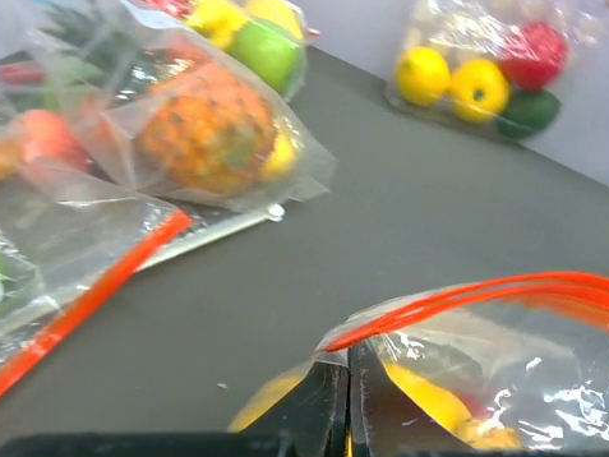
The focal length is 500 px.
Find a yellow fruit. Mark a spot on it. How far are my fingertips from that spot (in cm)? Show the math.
Where the fingertips would meet: pixel (349, 349), depth ≈ 14.9 cm
Yellow fruit: pixel (423, 73), depth ≈ 62.1 cm
Forward = object depth - fingertip depth = 62.1 - 14.9 = 47.2 cm
Right of the fingertips ≈ 9.5 cm
Down from the fingertips ≈ -28.4 cm
Distance = √(forward² + right² + down²) = √(47.2² + 9.5² + (-28.4)²) = 55.9 cm
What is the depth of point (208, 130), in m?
0.36
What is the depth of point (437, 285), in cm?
47.8
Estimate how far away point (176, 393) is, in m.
0.35
